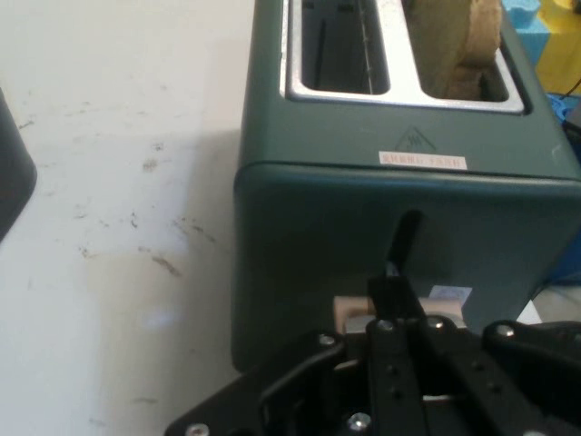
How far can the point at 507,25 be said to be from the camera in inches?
10.17

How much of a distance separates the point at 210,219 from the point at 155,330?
0.088 metres

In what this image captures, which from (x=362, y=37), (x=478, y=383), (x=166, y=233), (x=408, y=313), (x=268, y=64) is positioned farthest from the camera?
(x=166, y=233)

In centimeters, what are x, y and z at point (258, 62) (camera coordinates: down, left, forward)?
(-6.4, 1.4, 22.7)

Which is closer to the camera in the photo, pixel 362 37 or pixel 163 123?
pixel 362 37

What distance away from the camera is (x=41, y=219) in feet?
1.178

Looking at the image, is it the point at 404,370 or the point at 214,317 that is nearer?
the point at 404,370

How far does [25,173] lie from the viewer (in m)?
0.362

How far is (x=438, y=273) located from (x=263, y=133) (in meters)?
0.088

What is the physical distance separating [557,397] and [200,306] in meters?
0.228

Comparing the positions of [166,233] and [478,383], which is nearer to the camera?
[478,383]

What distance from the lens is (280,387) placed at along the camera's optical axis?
0.394ft

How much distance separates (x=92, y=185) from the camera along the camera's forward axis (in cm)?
38.2

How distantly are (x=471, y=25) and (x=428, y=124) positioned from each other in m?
0.056

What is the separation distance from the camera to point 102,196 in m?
0.376

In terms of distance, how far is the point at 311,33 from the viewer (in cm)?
33.3

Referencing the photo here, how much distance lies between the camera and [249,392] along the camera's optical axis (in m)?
0.116

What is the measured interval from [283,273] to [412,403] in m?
0.114

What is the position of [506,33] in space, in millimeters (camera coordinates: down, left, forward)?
(-84, -98, 252)

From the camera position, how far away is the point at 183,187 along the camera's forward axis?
0.388m

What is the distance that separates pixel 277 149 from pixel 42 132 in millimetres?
293

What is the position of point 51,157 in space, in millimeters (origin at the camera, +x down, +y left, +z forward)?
(-43, 172, 397)

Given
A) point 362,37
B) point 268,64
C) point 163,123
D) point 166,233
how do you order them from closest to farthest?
point 268,64 < point 362,37 < point 166,233 < point 163,123
